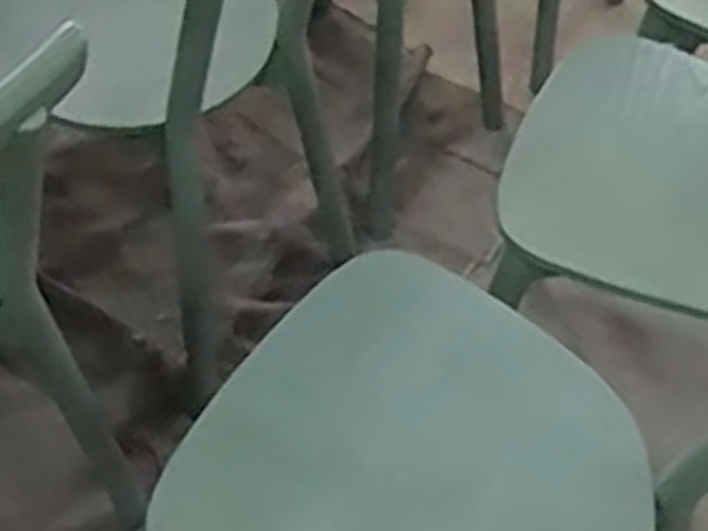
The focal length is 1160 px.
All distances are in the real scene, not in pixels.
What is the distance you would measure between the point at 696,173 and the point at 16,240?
838 millimetres

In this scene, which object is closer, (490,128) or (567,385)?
(567,385)

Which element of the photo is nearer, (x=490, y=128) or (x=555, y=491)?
(x=555, y=491)

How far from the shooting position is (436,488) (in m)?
1.062

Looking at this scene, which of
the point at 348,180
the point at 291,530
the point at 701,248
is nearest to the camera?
the point at 291,530

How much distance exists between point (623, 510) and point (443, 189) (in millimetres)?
1067

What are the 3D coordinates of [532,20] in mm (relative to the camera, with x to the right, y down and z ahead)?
(339, -468, 2210)

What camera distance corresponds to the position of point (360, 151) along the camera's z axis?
6.657 ft

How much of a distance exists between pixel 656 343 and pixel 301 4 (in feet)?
2.610

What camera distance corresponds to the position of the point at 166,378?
1.701m

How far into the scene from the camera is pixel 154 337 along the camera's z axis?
5.634ft

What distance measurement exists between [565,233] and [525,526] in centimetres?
55.8

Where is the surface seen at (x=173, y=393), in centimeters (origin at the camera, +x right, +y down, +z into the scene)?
(-26.3, 18.7, 169.4)

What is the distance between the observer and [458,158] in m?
2.107

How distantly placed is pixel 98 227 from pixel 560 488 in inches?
39.17

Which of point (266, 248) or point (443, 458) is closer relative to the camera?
point (443, 458)

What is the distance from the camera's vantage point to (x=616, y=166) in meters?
1.502

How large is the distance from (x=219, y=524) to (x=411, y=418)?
0.210 metres

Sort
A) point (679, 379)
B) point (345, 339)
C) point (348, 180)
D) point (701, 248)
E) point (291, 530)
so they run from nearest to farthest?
point (291, 530)
point (345, 339)
point (701, 248)
point (679, 379)
point (348, 180)

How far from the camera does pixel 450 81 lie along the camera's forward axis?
2.129 m

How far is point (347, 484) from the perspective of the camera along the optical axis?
1.043 meters

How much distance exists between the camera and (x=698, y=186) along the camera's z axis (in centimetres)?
147.9

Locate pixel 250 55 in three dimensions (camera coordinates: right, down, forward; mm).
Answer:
(-127, -260, 1415)
